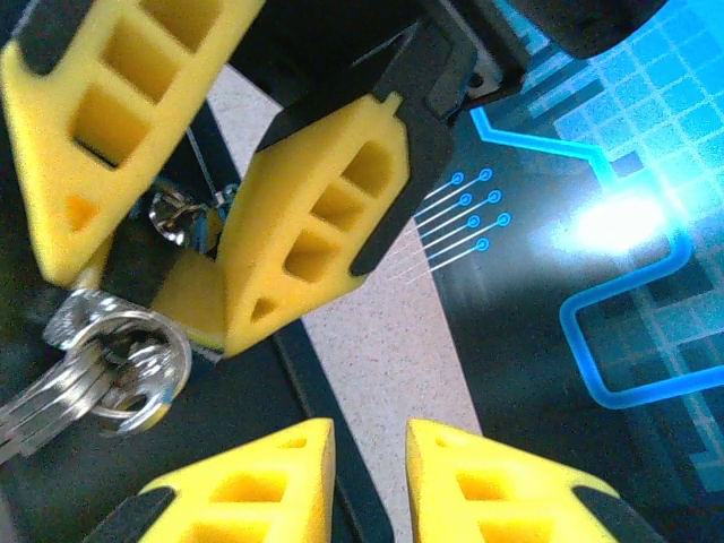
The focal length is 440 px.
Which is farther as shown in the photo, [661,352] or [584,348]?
[584,348]

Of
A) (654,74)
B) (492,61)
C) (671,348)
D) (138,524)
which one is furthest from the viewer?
(654,74)

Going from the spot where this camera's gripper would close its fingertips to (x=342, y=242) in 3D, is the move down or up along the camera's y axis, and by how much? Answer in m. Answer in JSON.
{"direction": "up", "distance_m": 0.042}

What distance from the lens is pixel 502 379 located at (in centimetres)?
55.6

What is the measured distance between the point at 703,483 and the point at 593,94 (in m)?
0.443

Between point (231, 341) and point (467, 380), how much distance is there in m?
0.534

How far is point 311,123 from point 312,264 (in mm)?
35

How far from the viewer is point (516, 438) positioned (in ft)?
1.751

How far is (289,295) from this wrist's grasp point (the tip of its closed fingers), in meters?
0.035

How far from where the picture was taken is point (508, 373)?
55.3cm

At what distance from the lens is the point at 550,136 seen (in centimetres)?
56.9

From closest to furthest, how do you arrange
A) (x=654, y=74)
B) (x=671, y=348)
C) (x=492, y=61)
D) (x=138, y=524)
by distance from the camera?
(x=138, y=524) → (x=492, y=61) → (x=671, y=348) → (x=654, y=74)

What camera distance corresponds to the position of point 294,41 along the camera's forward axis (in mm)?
113

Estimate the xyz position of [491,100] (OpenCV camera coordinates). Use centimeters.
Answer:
(3.6, -4.9, 12.3)

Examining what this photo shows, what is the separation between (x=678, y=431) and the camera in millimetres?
438

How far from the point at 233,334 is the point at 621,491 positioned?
0.518 m

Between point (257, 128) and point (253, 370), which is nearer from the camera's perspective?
point (253, 370)

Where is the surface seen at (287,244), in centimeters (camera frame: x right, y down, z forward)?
(-1.6, -0.6, 9.2)

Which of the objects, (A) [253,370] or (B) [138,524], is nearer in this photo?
(B) [138,524]

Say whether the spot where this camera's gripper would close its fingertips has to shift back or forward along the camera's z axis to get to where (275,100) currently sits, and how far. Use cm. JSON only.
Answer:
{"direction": "forward", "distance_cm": 4.3}

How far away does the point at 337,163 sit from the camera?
3.60 inches

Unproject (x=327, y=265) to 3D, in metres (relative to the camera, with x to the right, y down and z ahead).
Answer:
(-0.008, -0.002, 0.099)

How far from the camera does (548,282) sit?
21.31 inches

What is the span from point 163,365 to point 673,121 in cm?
58.4

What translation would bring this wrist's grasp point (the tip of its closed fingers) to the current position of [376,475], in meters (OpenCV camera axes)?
(0.010, 0.143, 0.300)

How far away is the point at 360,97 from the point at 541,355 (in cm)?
50.9

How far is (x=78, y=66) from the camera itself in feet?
0.221
